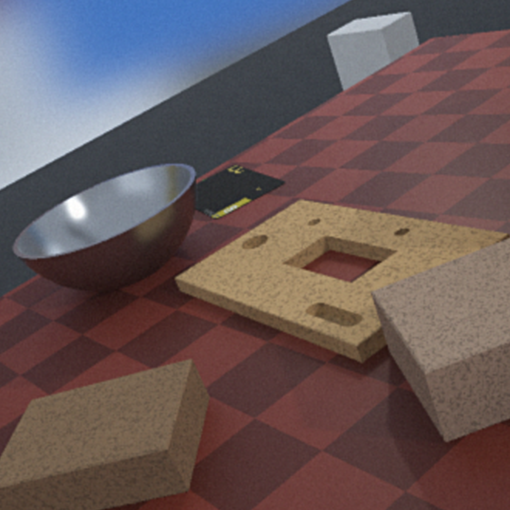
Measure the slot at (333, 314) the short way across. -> Approximately 0.4 inches.
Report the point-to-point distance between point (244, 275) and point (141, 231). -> Approximately 2.6 inches.
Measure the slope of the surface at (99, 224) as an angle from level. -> Approximately 55°.
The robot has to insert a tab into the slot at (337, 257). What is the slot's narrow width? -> Approximately 1.2 inches.
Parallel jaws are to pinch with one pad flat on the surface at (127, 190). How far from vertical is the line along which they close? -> Approximately 69°.
